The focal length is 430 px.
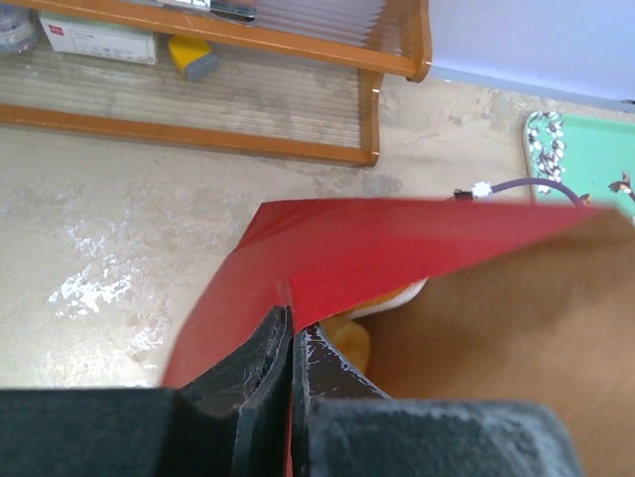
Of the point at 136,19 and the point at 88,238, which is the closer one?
the point at 136,19

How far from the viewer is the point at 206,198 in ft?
1.679

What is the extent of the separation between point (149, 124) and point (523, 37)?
0.534 m

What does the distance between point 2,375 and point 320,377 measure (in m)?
0.463

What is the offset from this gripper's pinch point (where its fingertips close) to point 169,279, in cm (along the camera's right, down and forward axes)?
(-15.9, 2.1, 32.9)

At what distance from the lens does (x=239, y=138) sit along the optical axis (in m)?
0.517

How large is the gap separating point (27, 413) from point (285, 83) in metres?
0.592

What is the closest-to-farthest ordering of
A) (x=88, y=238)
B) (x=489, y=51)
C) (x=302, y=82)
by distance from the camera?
1. (x=88, y=238)
2. (x=302, y=82)
3. (x=489, y=51)

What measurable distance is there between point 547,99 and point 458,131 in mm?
203

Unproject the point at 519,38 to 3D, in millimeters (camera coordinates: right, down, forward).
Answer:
(293, -290, 619)

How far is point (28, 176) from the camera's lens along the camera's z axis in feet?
1.516

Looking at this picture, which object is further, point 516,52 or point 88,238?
point 516,52

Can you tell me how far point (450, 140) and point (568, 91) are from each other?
283mm

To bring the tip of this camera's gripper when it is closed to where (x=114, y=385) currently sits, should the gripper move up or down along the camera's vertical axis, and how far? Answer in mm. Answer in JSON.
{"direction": "down", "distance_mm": 126}

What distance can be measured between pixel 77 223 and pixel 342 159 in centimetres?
31.9

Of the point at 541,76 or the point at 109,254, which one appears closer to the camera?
the point at 109,254

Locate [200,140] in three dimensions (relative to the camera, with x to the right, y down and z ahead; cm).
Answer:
(-13.8, -11.5, 50.3)

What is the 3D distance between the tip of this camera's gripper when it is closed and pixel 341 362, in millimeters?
57

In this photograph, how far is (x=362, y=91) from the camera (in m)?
0.593

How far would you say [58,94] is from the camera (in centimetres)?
49.1

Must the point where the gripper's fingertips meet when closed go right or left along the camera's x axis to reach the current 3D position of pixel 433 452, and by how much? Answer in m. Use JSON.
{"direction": "right", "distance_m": 0.016}

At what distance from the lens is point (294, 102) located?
0.577m

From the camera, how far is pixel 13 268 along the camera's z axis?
436 millimetres

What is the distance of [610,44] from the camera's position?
64.0cm

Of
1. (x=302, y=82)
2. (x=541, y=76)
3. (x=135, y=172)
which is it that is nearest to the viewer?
(x=135, y=172)

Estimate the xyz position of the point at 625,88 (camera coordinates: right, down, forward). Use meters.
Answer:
(0.549, -0.266, 0.757)

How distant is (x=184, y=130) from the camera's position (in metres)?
0.502
